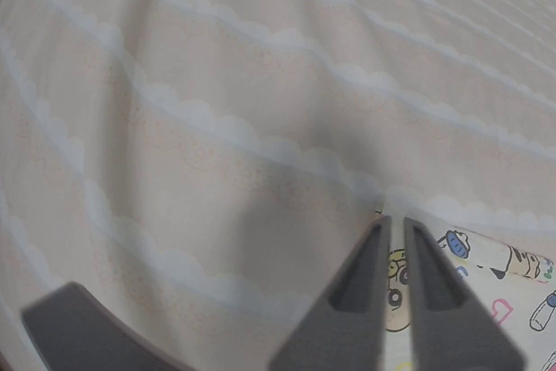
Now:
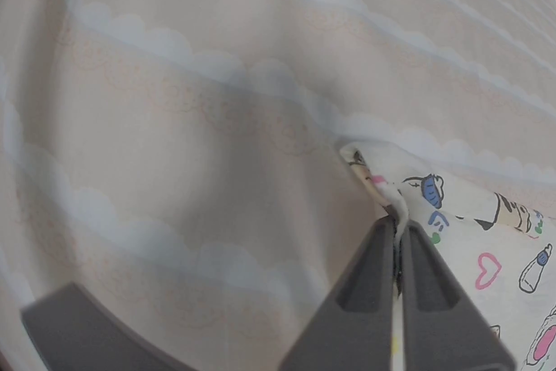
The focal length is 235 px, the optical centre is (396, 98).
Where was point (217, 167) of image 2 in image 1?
[287, 234]
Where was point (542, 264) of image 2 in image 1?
[553, 305]
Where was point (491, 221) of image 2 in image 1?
[503, 270]
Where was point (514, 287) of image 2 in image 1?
[524, 326]
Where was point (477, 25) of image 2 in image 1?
[497, 85]
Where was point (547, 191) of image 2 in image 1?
out of view
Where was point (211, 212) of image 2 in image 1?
[282, 268]
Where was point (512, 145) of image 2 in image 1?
[527, 200]
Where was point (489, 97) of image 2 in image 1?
[507, 157]
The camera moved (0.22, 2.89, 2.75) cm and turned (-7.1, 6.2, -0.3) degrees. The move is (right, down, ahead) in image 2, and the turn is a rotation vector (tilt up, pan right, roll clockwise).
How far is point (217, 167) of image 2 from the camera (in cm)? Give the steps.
Match in image 1: (287, 234)
Lens distortion: too large to triangulate
Depth ~ 7.4 cm
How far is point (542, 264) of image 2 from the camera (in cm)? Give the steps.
Match in image 1: (553, 305)
Lens distortion: too large to triangulate
Depth ~ 12.6 cm
